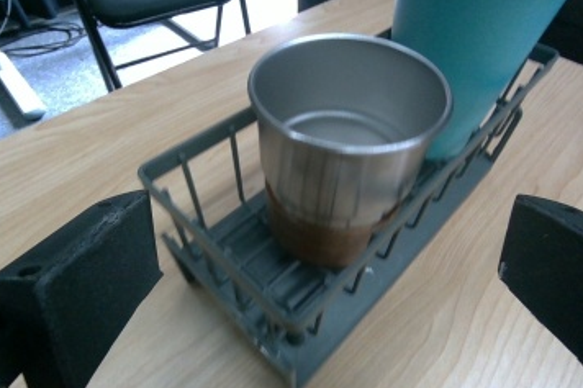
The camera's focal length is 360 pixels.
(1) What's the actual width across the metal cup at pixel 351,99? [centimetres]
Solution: Approximately 6.7 centimeters
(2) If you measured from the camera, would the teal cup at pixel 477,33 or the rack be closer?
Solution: The rack
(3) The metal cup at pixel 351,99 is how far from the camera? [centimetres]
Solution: Approximately 18.0 centimeters
